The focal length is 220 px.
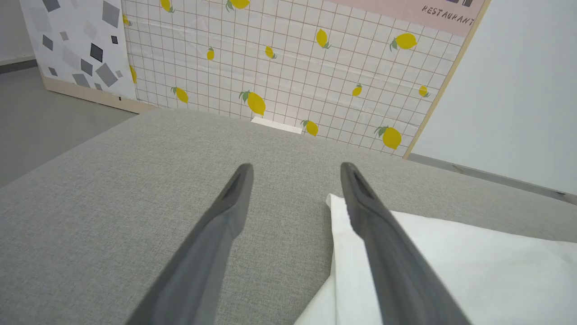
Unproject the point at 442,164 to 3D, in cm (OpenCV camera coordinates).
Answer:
(80.5, 4.9, 113.1)

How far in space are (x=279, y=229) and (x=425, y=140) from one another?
109.9cm

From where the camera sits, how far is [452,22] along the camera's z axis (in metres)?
0.69

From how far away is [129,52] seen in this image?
36.06 inches

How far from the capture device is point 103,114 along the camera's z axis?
40.73 inches

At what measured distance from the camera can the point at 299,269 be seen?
20.7 centimetres

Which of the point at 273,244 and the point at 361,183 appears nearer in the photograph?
the point at 361,183

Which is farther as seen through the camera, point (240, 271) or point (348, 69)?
point (348, 69)

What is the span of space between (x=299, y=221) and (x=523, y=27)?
1165mm

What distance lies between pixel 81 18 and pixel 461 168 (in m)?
1.88

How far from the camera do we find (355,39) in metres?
0.77

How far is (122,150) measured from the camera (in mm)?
308

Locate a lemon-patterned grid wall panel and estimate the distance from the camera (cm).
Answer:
[292, 67], 84.8 cm

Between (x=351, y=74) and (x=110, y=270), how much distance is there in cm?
85.1

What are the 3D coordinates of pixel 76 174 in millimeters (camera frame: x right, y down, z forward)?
(-251, 23, 257)

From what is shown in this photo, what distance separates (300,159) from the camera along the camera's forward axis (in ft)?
1.19

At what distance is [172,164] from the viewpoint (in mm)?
299

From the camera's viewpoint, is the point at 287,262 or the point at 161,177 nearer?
the point at 287,262
